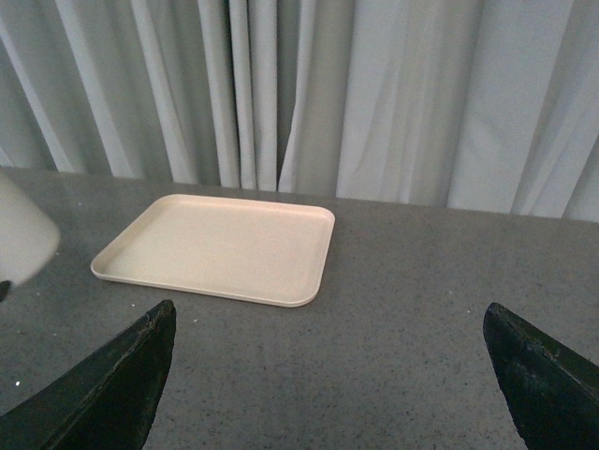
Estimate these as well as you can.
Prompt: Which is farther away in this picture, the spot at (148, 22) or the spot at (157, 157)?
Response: the spot at (157, 157)

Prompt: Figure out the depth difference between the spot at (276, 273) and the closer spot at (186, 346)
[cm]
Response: 9.8 centimeters

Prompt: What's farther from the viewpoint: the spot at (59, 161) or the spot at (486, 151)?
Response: the spot at (59, 161)

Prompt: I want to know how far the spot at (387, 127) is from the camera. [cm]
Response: 57.4 centimeters

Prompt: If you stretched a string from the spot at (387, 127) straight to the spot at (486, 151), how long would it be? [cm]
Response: 15.3 centimeters

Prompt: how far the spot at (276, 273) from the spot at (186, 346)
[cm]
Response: 14.9 centimeters

